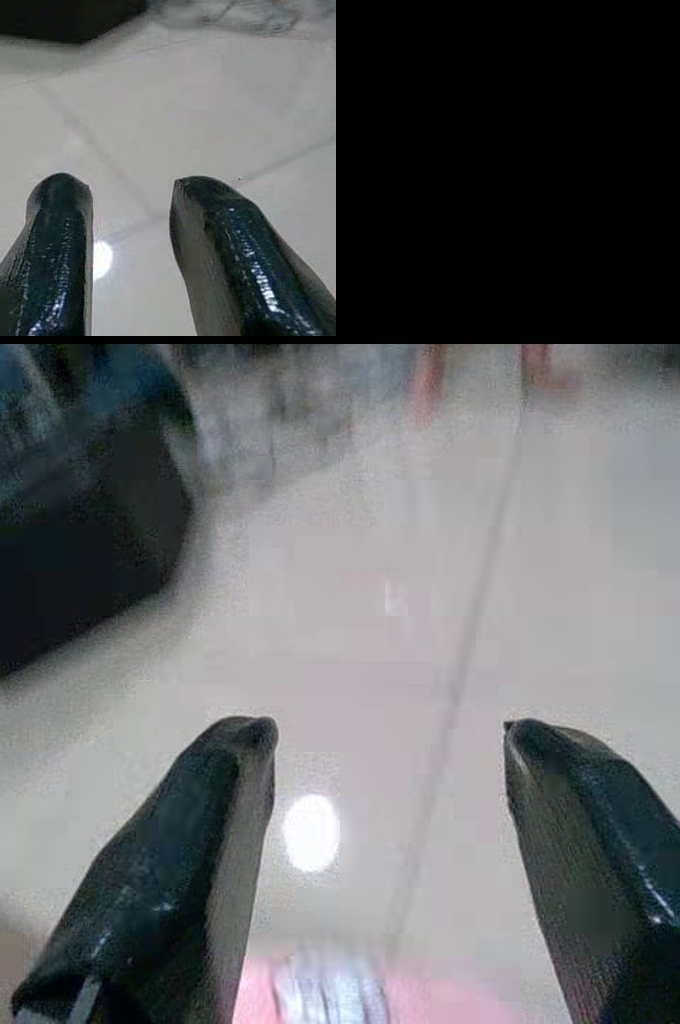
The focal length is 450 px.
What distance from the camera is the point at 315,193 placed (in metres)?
0.91

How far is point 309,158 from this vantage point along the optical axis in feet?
3.20

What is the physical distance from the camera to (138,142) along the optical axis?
939mm

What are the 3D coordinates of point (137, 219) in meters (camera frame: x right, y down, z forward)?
(-0.056, 0.092, 0.813)

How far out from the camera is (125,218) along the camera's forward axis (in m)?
0.81

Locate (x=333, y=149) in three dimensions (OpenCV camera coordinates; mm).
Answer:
(343, -39, 1007)

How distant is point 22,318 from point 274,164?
92.4 centimetres

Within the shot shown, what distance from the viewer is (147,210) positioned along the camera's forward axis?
2.721 ft

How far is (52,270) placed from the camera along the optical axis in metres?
0.06

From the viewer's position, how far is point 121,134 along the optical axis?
94.8 cm

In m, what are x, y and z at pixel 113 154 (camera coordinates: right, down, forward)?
(-0.112, -0.028, 0.907)

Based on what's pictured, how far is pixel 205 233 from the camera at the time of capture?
78 millimetres

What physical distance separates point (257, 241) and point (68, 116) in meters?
0.93

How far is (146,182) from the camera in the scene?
0.87 metres
